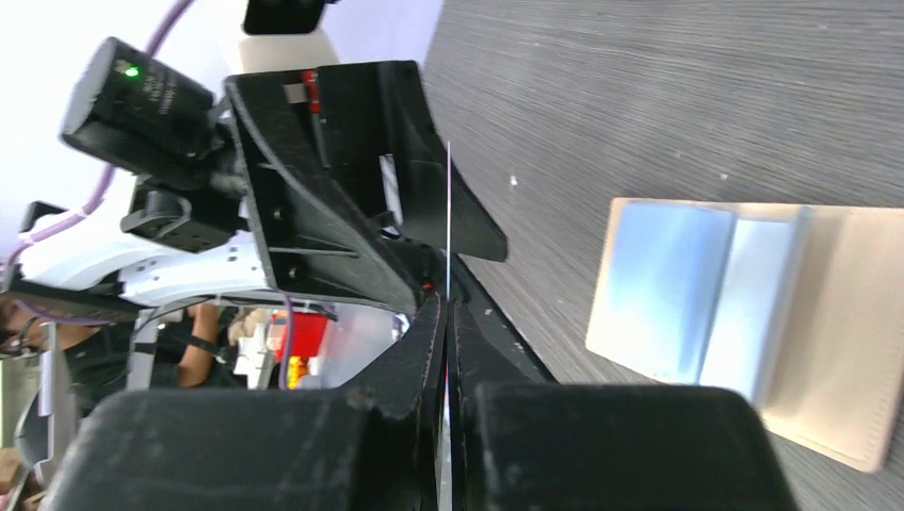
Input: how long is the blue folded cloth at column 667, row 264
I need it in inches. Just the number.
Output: 3.9
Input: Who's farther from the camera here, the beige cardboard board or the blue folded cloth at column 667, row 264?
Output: blue folded cloth
